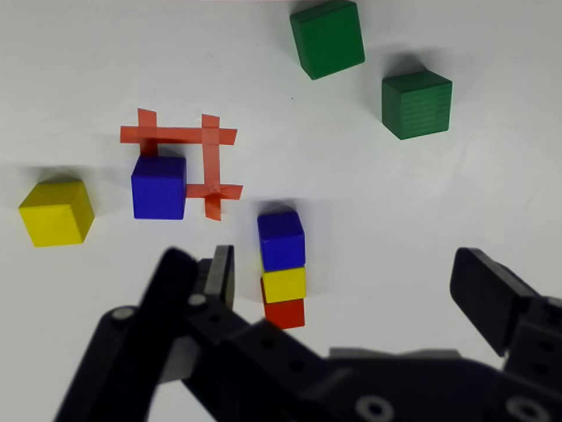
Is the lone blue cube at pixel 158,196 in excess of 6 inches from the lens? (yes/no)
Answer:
Yes.
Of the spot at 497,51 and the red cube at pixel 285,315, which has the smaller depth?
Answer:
The spot at 497,51 sits closer.
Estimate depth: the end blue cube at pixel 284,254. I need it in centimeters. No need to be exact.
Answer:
Its depth is about 46 centimeters.
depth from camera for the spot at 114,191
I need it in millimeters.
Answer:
It's about 437 millimeters away.
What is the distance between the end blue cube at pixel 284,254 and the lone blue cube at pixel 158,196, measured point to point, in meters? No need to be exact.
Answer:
Straight line: 0.15 meters.
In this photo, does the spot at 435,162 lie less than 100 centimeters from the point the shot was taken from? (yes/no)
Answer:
Yes.
